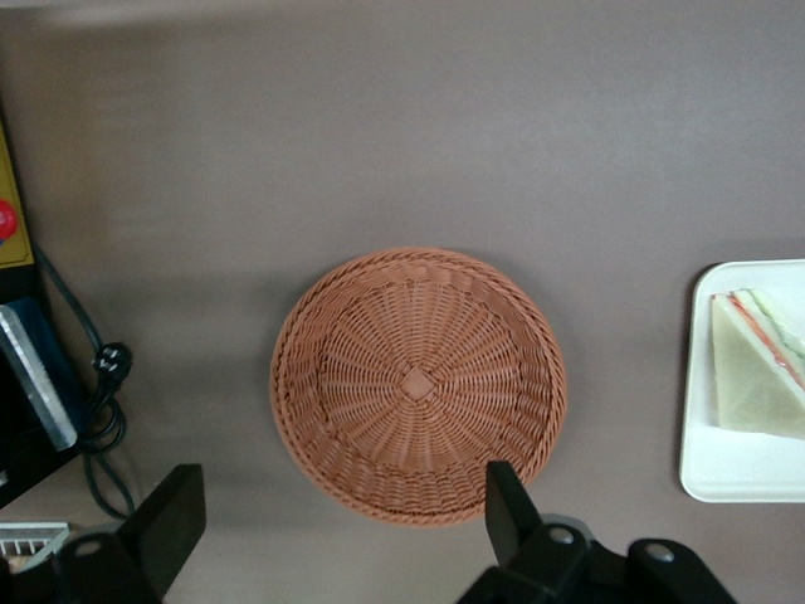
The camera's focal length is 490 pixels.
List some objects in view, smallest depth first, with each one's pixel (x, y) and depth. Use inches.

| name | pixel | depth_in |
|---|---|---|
| sandwich | [760, 363] | 17.9 |
| yellow emergency stop box | [15, 248] | 20.1 |
| brown wicker basket | [396, 378] | 20.7 |
| white rectangular plate | [717, 464] | 20.9 |
| white plastic grate | [24, 545] | 23.5 |

